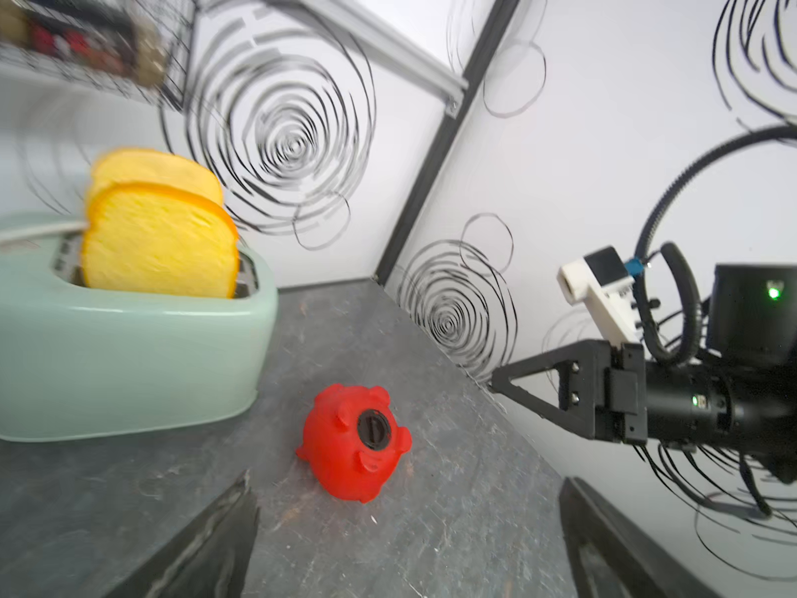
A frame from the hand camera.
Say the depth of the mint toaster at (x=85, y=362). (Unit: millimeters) Its depth is about 270 millimeters.
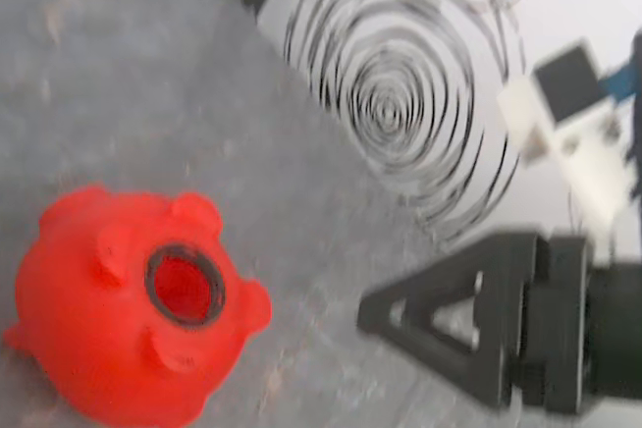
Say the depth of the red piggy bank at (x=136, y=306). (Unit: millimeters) Its depth is about 303 millimeters.
